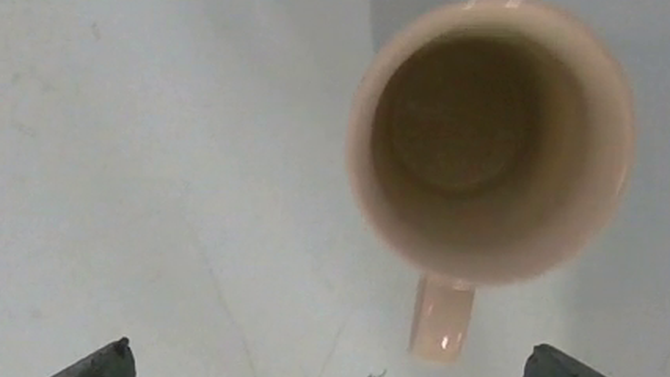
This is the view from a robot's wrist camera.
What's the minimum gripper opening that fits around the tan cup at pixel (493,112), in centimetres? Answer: Roughly 9.1 centimetres.
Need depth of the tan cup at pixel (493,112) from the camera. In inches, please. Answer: Close to 13.5 inches.
